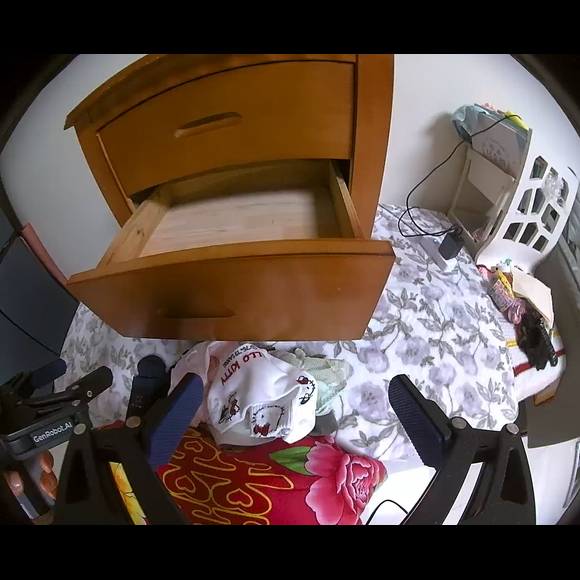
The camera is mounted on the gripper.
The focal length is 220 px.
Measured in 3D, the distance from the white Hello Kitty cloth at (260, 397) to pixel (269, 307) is 3.6 inches.
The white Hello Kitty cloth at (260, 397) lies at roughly 8.2 inches from the camera.
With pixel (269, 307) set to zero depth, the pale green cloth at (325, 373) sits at 3.3 inches.
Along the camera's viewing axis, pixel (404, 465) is 10.6 inches out.
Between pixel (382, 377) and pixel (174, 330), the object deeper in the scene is pixel (382, 377).
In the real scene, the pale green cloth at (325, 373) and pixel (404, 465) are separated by 8.8 inches, point to point.
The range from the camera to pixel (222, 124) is 8.1 inches.
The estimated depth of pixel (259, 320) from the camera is 9.3 inches.
